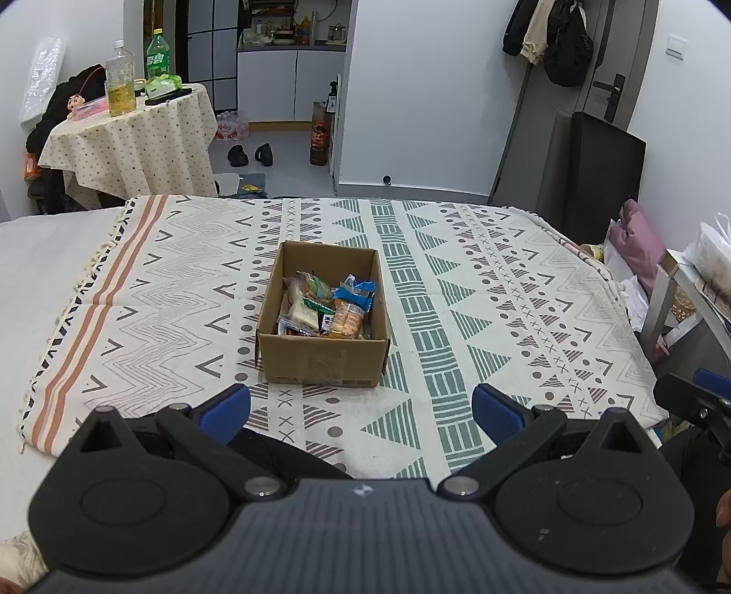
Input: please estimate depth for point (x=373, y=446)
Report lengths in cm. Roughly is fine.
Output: 39 centimetres
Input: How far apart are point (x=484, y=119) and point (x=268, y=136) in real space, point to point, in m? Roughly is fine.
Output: 1.70 metres
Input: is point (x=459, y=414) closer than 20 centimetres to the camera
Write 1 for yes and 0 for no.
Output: 0
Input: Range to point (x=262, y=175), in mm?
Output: 1913 millimetres
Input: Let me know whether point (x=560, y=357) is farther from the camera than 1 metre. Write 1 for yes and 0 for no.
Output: 0
